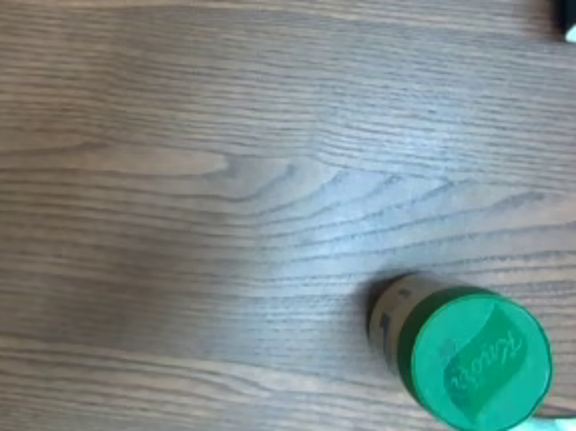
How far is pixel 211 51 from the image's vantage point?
38.3 cm

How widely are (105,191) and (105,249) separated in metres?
0.035

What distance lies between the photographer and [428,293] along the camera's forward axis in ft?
1.133

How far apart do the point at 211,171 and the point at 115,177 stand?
5.7 cm

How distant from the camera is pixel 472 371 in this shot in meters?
0.316

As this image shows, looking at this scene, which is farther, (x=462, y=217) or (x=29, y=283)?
(x=462, y=217)

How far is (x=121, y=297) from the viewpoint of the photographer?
380mm

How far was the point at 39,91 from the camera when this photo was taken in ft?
1.220

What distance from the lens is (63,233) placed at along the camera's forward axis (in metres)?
0.375

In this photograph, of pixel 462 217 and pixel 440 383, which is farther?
pixel 462 217

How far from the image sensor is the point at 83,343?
37.8 centimetres

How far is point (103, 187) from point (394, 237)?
0.174 metres

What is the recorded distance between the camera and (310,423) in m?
0.394

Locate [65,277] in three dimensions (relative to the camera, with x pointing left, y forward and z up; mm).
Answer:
(133, 376, -37)

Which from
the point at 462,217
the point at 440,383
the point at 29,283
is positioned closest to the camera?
the point at 440,383

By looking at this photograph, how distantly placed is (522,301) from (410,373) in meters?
0.122

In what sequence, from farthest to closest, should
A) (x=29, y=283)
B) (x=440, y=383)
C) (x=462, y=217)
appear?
(x=462, y=217)
(x=29, y=283)
(x=440, y=383)

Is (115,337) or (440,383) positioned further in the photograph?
(115,337)

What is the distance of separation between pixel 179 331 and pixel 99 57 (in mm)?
171

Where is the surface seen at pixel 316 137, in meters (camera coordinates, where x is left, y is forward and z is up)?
(-0.015, 0.391, 0.046)

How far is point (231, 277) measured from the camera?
0.387 meters

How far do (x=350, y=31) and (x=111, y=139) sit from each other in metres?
0.156

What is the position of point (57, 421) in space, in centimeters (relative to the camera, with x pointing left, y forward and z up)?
(13.8, 37.8, -12.4)
